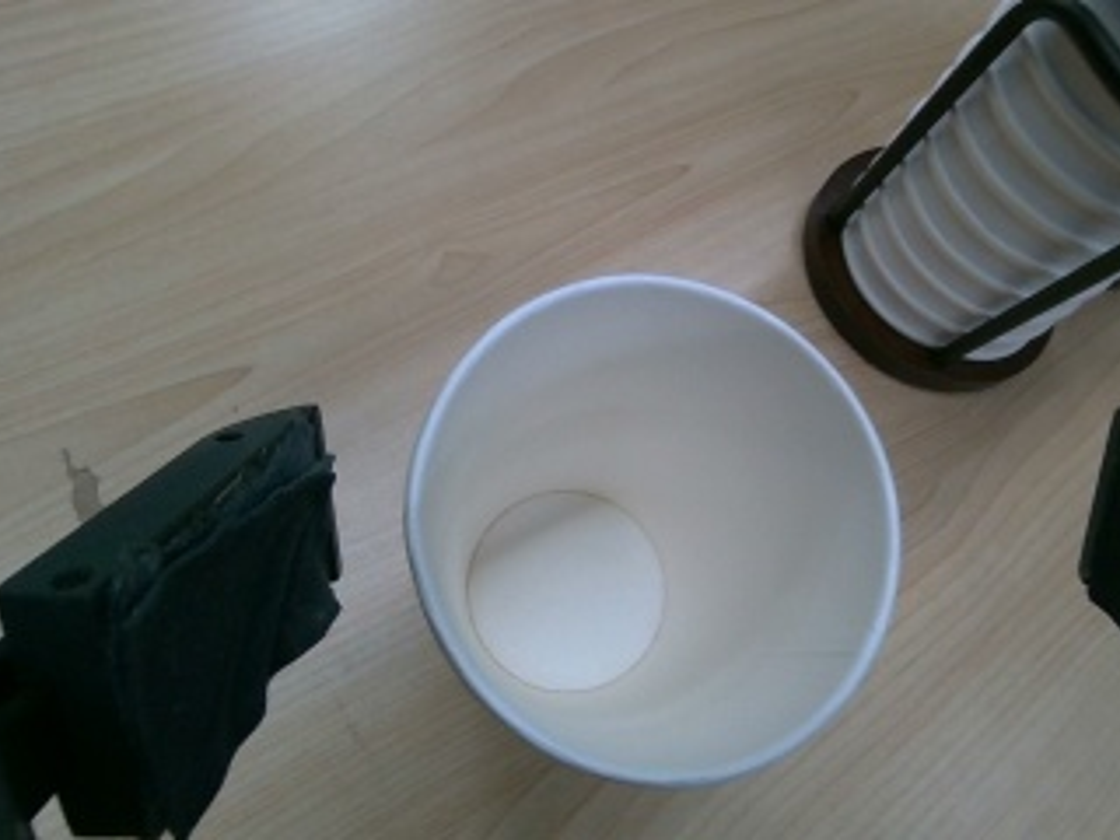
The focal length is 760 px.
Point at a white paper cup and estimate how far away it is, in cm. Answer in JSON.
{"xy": [652, 512], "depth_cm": 22.6}
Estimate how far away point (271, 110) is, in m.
0.261
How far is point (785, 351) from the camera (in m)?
0.147
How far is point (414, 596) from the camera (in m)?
0.217
